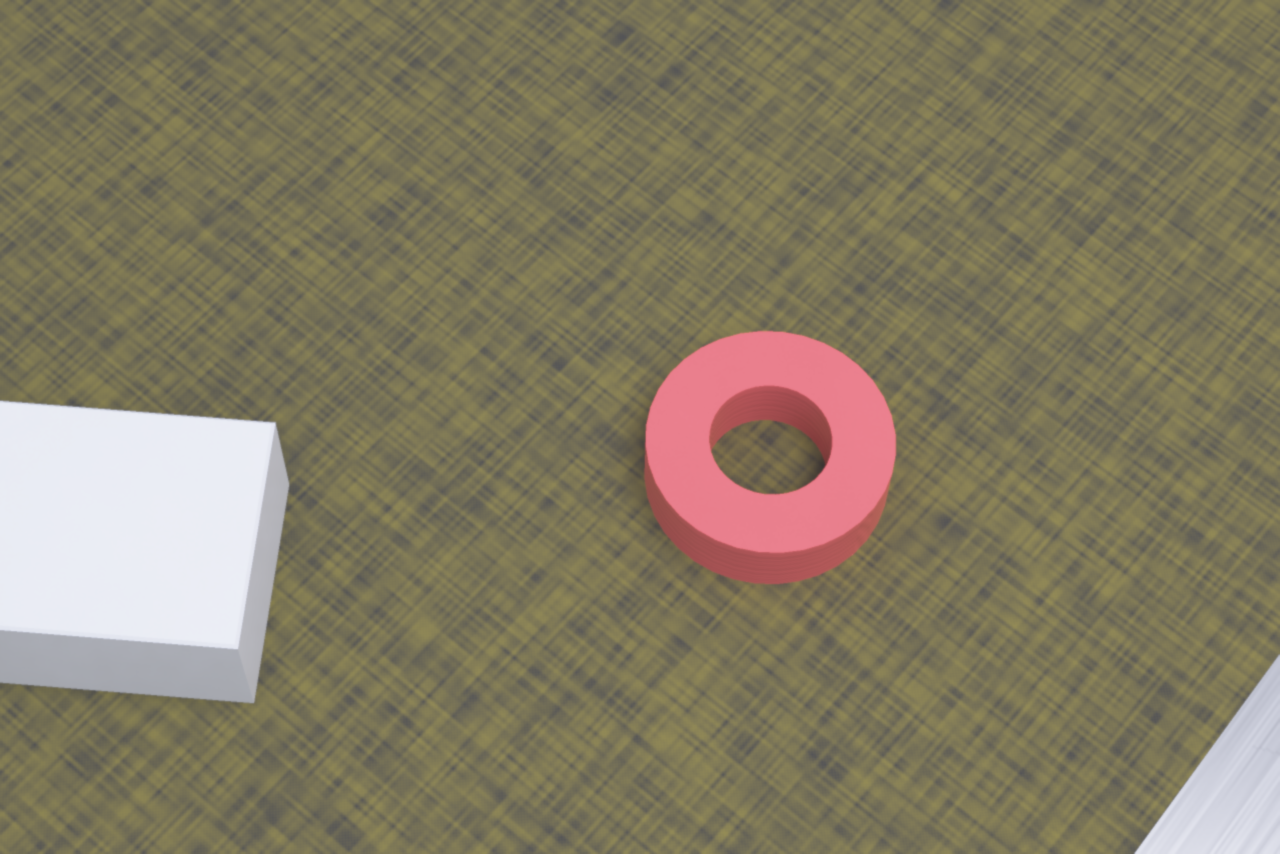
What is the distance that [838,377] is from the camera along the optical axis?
0.68 metres

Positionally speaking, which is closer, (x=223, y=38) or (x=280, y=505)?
(x=280, y=505)

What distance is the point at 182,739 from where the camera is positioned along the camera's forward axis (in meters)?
0.65

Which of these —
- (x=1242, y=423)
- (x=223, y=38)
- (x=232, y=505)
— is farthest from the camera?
(x=223, y=38)

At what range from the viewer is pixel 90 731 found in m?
0.66

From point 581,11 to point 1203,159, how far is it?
0.604ft

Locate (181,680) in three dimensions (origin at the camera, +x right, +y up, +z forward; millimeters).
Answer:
(-114, -63, 649)

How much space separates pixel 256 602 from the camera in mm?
650

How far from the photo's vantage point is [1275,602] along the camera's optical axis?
26.65 inches

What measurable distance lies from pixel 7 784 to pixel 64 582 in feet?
0.18

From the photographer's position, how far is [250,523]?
25.31 inches

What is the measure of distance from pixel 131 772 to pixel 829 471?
192 millimetres

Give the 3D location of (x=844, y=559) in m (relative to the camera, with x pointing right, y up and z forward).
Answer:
(0.053, -0.034, 0.680)

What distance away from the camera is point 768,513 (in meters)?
0.67

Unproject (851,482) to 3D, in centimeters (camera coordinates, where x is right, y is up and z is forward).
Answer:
(5.4, -1.4, 67.0)

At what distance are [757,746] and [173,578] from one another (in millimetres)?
151

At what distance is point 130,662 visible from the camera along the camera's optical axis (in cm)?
64.1

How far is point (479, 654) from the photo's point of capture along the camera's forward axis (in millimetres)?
666

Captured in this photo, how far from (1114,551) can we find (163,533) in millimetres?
245

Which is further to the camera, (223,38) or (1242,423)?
(223,38)

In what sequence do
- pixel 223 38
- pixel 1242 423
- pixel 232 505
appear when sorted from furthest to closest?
1. pixel 223 38
2. pixel 1242 423
3. pixel 232 505

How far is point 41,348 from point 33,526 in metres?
0.08
